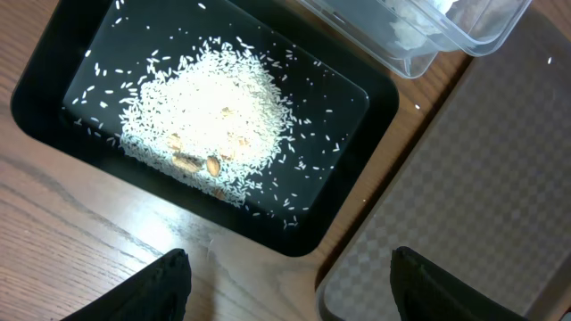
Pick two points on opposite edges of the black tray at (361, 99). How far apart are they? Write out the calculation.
Real size ≈ 27.1 cm
Edges: (50, 22), (362, 167)
Size in pixels = sqrt((362 - 50)^2 + (167 - 22)^2) = 344 px
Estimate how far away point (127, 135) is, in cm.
26.2
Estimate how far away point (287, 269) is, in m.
0.316
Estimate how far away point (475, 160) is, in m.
0.331
